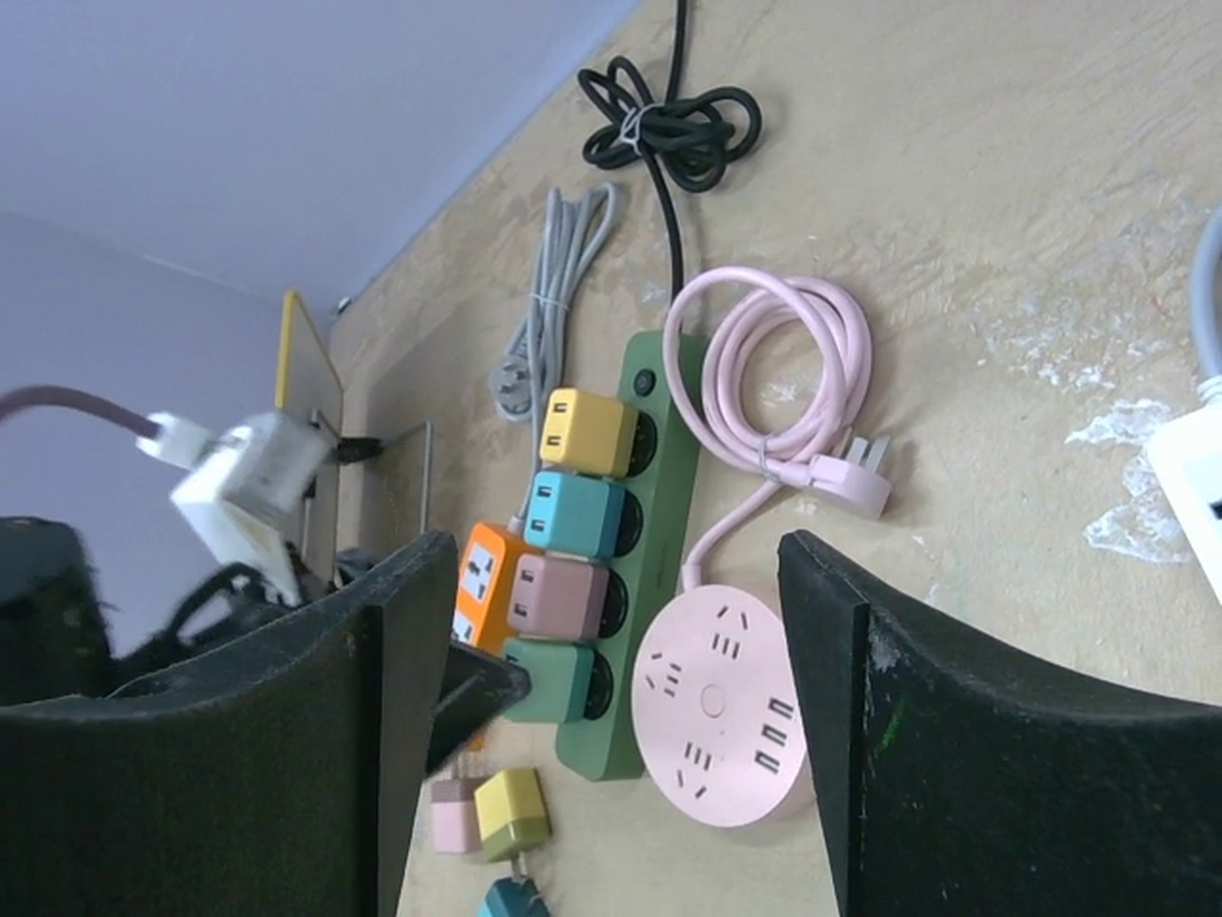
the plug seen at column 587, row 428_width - 4.8 centimetres
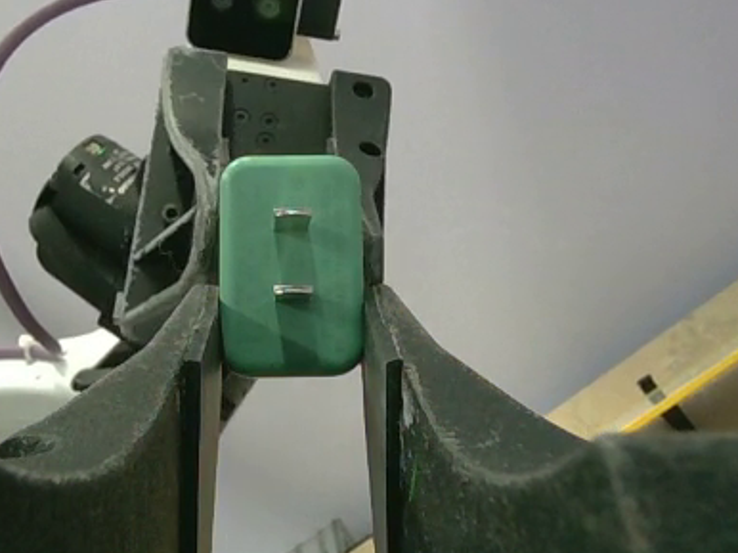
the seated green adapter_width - 2.5 centimetres
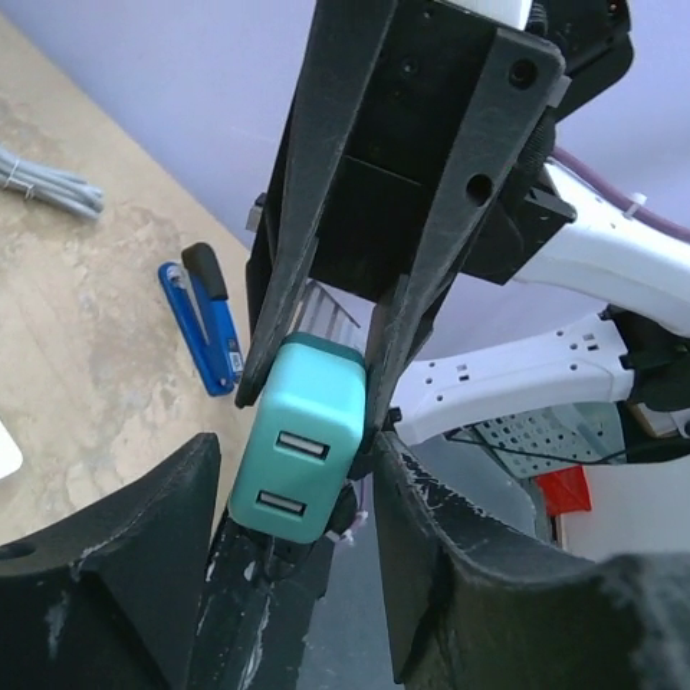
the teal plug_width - 2.5 centimetres
